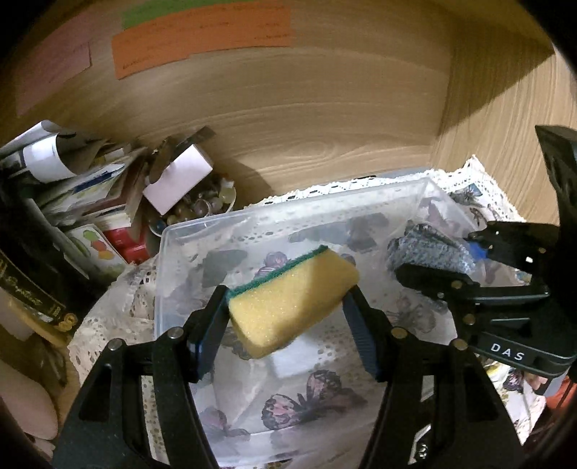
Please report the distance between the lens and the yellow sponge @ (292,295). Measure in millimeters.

98 mm

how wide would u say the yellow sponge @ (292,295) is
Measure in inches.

1.2 in

